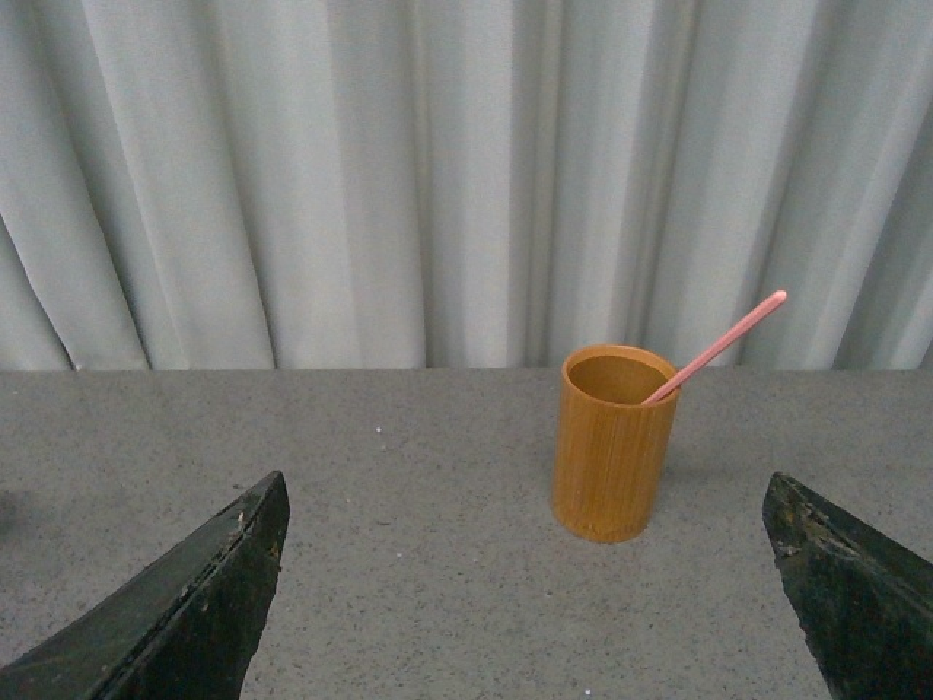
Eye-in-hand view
How far does the arm still need to advance before the fingertips are even with the cup seen at [610, 438]? Use cm. Digits only.
23.2
How far does the arm still need to advance before the fingertips are even with the salmon-pink chopstick seen at [779, 298]? Use cm. Digits only.
22.4
With respect to the gripper, is the salmon-pink chopstick seen at [779, 298] located on the left or on the right?
right
